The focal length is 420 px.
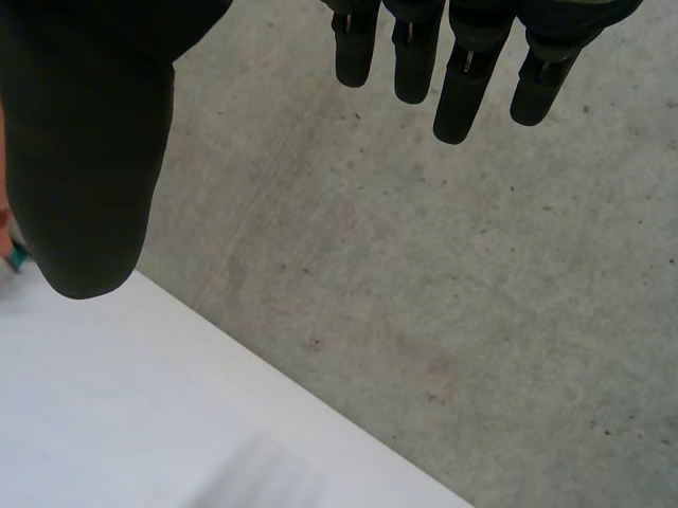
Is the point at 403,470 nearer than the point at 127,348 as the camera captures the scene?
No

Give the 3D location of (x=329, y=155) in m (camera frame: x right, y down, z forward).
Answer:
(-0.009, -0.155, 0.680)

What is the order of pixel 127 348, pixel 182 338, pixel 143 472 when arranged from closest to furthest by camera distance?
pixel 143 472, pixel 127 348, pixel 182 338

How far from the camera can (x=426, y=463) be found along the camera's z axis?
2.151 feet

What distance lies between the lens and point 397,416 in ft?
2.18

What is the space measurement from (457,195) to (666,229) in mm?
292

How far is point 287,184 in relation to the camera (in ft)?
2.28

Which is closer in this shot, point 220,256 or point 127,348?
point 127,348

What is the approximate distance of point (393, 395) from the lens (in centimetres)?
66.4

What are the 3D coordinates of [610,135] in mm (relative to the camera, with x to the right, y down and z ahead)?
(397, -165, 596)

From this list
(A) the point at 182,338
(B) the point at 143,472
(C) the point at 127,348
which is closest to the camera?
(B) the point at 143,472

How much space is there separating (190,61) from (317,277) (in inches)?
17.31

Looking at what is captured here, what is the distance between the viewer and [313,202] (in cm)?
68.7

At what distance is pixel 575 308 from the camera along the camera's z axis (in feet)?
2.00

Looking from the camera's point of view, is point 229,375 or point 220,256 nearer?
point 229,375

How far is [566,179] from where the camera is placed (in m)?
0.61

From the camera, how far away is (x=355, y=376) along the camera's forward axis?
2.219 ft

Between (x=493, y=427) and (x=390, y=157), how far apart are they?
0.45 metres

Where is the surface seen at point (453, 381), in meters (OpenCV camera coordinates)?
(0.184, 0.203, 0.645)

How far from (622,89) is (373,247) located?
42.4cm

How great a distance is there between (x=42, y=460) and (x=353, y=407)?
0.45m

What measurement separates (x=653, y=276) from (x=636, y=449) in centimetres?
25.0

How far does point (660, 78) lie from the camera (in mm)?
583
